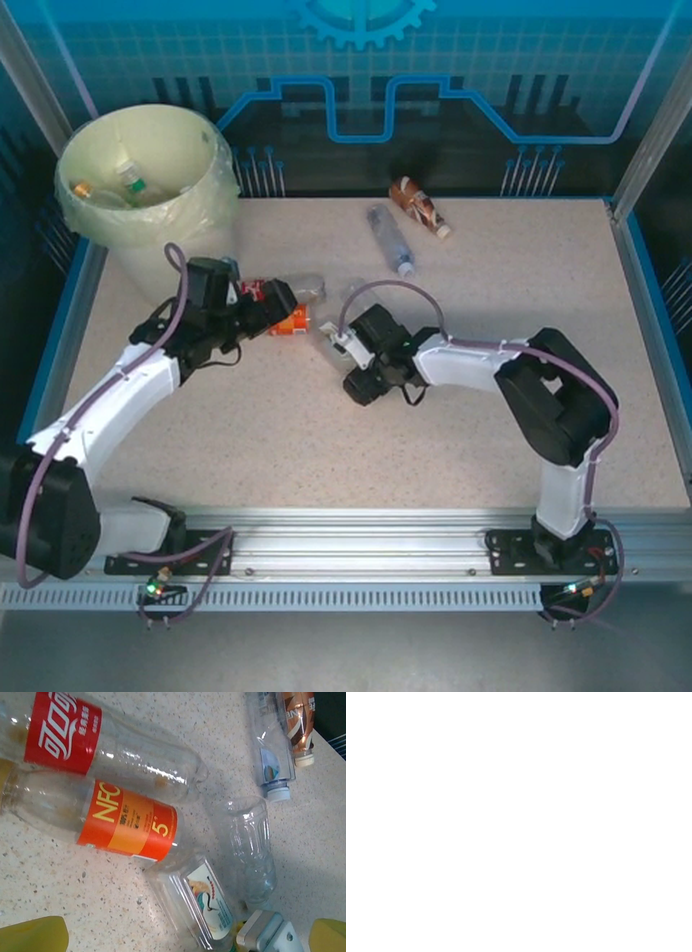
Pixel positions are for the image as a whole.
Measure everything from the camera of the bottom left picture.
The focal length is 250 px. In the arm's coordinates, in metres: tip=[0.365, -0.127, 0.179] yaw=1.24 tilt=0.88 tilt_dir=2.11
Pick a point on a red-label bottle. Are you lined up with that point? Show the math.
Red-label bottle: pixel (62, 732)
Where the gripper would land if lowered vertically: (77, 899)
Error right in the image: about -0.034 m
Error up in the image: about 0.123 m
Image right, in the arm's axes = (cos(yaw), sin(yaw)) = (cos(1.24), sin(1.24)) = (0.325, 0.946)
Image up, in the arm's axes = (-sin(yaw), cos(yaw)) = (-0.946, 0.325)
Move = error right * image right + error up * image up = -0.034 * (0.325, 0.946) + 0.123 * (-0.946, 0.325) = (-0.127, 0.008) m
New position = tip + move = (0.365, -0.127) + (-0.127, 0.008) = (0.238, -0.119) m
Distance to move = sqrt((-0.127)^2 + 0.008^2) = 0.127 m
Lined up (within 0.02 m)? 0.127 >= 0.02, so no
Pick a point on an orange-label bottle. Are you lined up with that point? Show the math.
Orange-label bottle: pixel (124, 821)
Where the gripper would land if lowered vertically: (77, 899)
Error right in the image: about 0.017 m
Error up in the image: about 0.065 m
Image right, in the arm's axes = (cos(yaw), sin(yaw)) = (cos(1.24), sin(1.24)) = (0.325, 0.946)
Image up, in the arm's axes = (-sin(yaw), cos(yaw)) = (-0.946, 0.325)
Move = error right * image right + error up * image up = 0.017 * (0.325, 0.946) + 0.065 * (-0.946, 0.325) = (-0.056, 0.037) m
New position = tip + move = (0.365, -0.127) + (-0.056, 0.037) = (0.309, -0.090) m
Distance to move = sqrt((-0.056)^2 + 0.037^2) = 0.067 m
Lined up (within 0.02 m)? 0.067 >= 0.02, so no
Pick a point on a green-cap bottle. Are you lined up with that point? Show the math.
Green-cap bottle: pixel (193, 907)
Where the gripper would land if lowered vertically: (77, 899)
Error right in the image: about 0.089 m
Error up in the image: about -0.006 m
Image right, in the arm's axes = (cos(yaw), sin(yaw)) = (cos(1.24), sin(1.24)) = (0.325, 0.946)
Image up, in the arm's axes = (-sin(yaw), cos(yaw)) = (-0.946, 0.325)
Move = error right * image right + error up * image up = 0.089 * (0.325, 0.946) + (-0.006) * (-0.946, 0.325) = (0.035, 0.082) m
New position = tip + move = (0.365, -0.127) + (0.035, 0.082) = (0.400, -0.045) m
Distance to move = sqrt(0.035^2 + 0.082^2) = 0.089 m
Lined up (within 0.02 m)? 0.089 >= 0.02, so no
